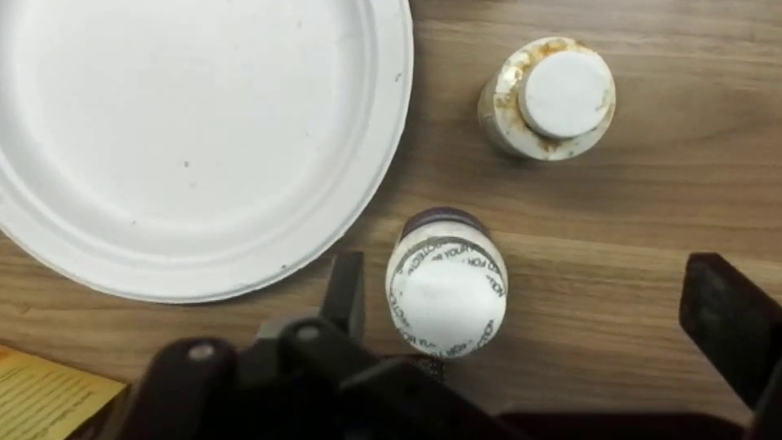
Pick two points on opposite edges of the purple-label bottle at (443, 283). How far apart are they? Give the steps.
Physical span ≈ 4.1 cm
Edge pixels: (384, 283), (507, 283)
Span in pixels = 507 - 384 = 123 px
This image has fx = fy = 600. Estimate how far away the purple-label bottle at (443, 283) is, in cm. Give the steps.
Depth = focal length · physical span / span in pixels = 600 · 4.1 / 123 = 20.0 cm
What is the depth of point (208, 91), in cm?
27.9
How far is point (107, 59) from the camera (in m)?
0.278
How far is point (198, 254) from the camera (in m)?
0.275
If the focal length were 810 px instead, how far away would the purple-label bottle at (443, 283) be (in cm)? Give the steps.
Depth = focal length · physical span / span in pixels = 810 · 4.1 / 123 = 27.0 cm
